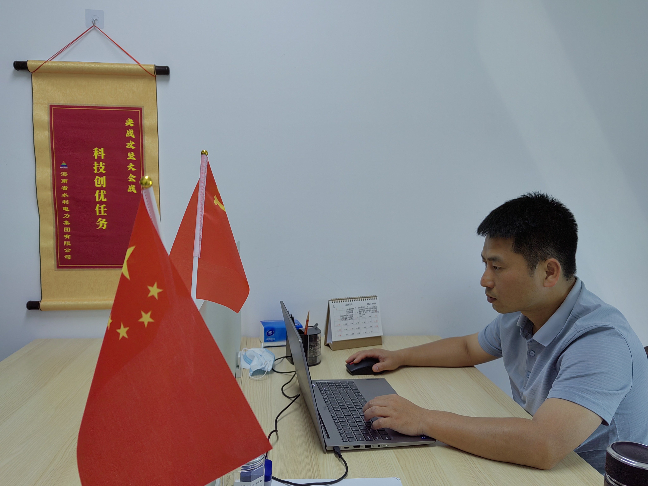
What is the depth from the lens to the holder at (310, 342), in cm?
160.8
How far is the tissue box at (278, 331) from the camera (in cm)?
178.8
